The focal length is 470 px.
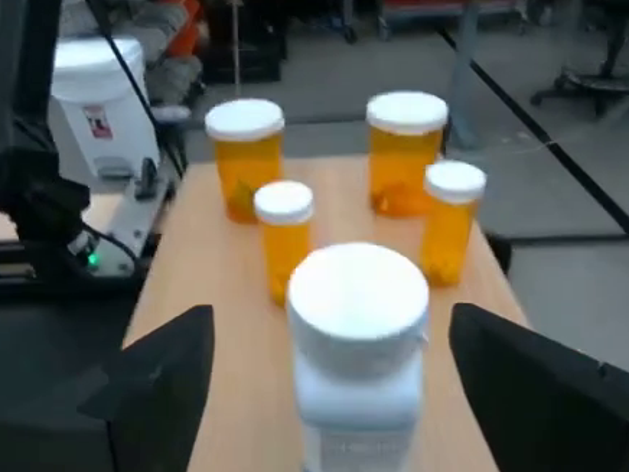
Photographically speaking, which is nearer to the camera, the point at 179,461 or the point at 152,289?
the point at 179,461

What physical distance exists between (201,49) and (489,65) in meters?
2.030

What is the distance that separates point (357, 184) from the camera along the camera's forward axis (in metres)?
0.319

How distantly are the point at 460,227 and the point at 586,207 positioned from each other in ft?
6.845

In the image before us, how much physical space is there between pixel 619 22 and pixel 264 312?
9.632 ft

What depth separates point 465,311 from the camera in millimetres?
102

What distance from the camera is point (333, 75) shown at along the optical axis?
130.26 inches

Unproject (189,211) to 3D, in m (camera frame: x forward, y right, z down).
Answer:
(0.304, -0.083, -0.016)

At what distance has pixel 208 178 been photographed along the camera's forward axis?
33.6cm

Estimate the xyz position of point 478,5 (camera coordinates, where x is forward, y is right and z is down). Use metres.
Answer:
(2.321, 0.795, -1.125)

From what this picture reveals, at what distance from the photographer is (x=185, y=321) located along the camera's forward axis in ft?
0.303

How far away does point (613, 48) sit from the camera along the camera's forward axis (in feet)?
8.608

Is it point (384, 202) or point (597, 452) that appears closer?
point (597, 452)

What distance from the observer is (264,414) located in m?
0.187

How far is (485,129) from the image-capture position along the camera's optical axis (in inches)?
103.81

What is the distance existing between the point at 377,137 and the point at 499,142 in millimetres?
2467

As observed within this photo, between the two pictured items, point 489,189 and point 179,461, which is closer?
point 179,461

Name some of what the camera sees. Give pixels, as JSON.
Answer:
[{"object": "bluish label", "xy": [359, 459]}]
